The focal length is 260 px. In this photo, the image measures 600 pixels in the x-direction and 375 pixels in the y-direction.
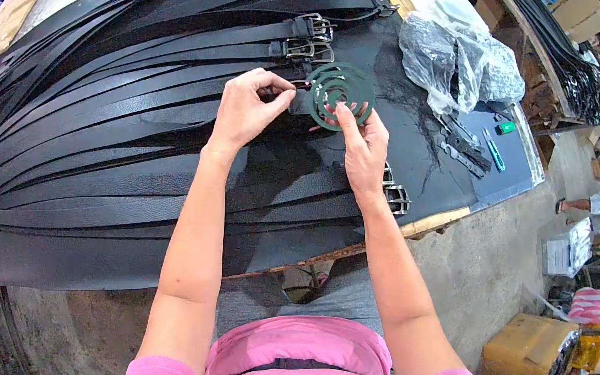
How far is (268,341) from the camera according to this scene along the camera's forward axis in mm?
310

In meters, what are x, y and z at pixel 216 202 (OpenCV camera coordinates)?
(-0.097, 0.018, 0.288)

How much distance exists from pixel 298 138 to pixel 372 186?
138mm

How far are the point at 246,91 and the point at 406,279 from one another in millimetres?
311

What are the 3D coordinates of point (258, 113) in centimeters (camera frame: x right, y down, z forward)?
(-4.8, -8.7, 28.9)

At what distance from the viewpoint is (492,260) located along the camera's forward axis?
3.962 feet

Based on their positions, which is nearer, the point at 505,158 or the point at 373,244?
the point at 373,244

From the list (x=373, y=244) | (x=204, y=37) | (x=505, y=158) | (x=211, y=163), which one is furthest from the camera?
(x=505, y=158)

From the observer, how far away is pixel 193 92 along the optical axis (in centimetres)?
37.2

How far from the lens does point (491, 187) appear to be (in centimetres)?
42.4

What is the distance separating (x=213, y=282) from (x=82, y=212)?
26.3cm

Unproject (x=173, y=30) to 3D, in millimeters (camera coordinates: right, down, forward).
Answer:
(-226, -281, 353)

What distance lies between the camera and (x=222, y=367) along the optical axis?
297 millimetres

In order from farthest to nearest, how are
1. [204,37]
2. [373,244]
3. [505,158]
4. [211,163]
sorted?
[505,158] → [204,37] → [373,244] → [211,163]

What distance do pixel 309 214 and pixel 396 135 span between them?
0.675 ft

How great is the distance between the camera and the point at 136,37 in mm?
338

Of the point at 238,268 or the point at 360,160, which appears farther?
the point at 238,268

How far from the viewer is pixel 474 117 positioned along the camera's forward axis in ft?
1.480

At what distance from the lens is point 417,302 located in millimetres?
299

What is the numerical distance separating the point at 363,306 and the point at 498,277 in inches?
57.54

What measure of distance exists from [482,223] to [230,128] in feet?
5.167

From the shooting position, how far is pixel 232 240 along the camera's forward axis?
345mm
